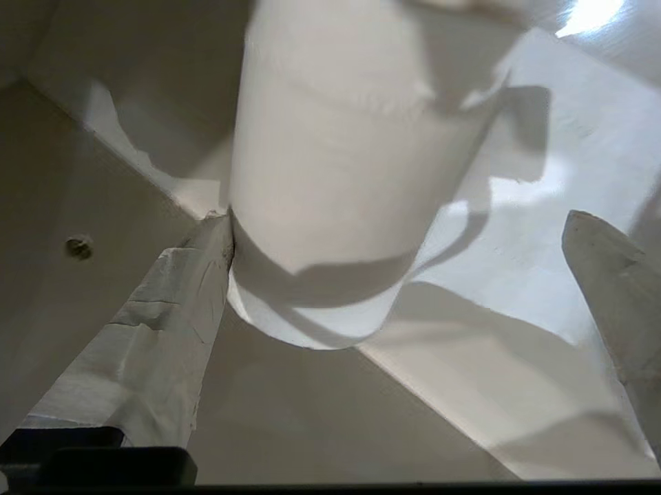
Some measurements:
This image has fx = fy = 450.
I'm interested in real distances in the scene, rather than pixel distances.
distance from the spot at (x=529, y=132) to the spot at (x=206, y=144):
4.3 inches
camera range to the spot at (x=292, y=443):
6.5 inches
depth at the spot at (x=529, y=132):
5.4 inches
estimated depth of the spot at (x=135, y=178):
6.7 inches
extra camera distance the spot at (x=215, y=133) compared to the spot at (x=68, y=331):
1.2 inches
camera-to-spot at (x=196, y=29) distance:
5.5 inches
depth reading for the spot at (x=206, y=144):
6.4 inches
